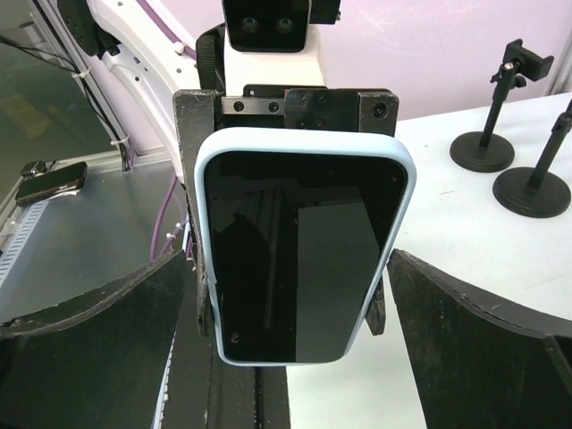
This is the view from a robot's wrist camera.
### For my depth test, please say which of the surface at (333, 172) and the surface at (432, 152) is the farther object.
The surface at (432, 152)

### Which is the more distant of the surface at (338, 323) and the surface at (96, 211)?
The surface at (96, 211)

### Distance from camera: which is greater, the surface at (447, 189) or the surface at (132, 79)?
The surface at (447, 189)

